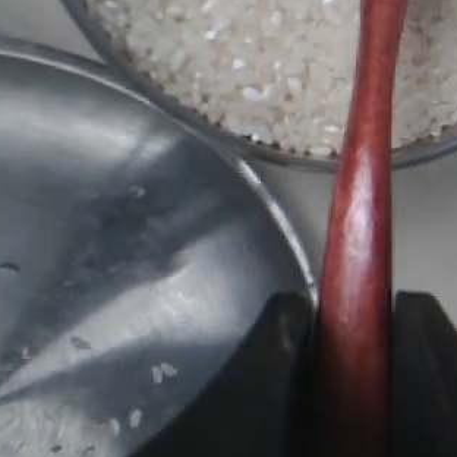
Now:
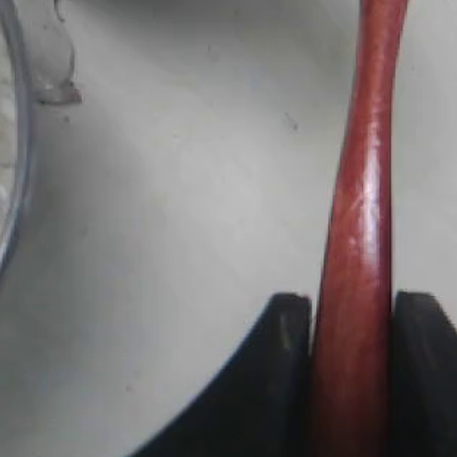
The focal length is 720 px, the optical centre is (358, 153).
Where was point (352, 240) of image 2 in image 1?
moved
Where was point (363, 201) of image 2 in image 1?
moved
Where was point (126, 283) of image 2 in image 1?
out of view
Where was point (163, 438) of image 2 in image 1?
on the gripper
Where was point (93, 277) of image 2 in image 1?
out of view
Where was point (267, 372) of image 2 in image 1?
on the gripper
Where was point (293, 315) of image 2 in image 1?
on the gripper
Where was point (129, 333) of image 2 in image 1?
out of view
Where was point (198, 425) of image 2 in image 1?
on the gripper
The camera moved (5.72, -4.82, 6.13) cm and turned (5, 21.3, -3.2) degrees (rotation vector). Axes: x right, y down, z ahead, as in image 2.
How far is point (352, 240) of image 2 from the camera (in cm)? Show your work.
In image 1: it moved, so can't triangulate
Depth by eye: about 10.6 cm
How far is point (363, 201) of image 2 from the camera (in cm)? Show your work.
In image 1: it moved, so can't triangulate
Depth by eye: about 10.8 cm
